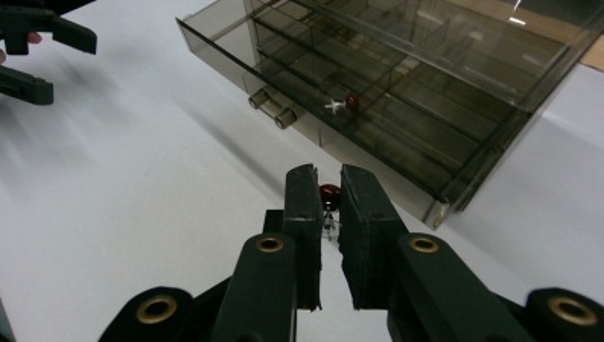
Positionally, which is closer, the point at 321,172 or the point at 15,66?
the point at 321,172

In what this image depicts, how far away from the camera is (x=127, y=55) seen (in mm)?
391

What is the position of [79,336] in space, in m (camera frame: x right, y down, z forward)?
(-0.146, 0.109, 0.214)

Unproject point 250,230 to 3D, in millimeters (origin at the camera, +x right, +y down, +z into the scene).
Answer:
(-39, 45, 249)

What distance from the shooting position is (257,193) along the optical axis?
26.7 centimetres

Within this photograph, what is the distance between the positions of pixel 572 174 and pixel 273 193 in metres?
0.23

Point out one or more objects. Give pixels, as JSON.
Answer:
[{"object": "small red-headed pin", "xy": [327, 195]}]

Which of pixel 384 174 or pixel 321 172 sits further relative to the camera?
pixel 321 172

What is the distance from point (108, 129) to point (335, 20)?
0.24m

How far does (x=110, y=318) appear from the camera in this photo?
0.719ft

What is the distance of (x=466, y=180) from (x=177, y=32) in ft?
1.26

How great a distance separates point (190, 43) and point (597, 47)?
1.271 feet

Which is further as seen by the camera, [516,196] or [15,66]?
[15,66]

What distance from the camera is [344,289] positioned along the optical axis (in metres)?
0.22

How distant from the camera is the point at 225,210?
0.26 meters

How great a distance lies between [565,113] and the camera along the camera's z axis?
290mm

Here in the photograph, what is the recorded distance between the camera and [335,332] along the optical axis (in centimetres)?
20.5

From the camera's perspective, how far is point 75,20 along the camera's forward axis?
445mm
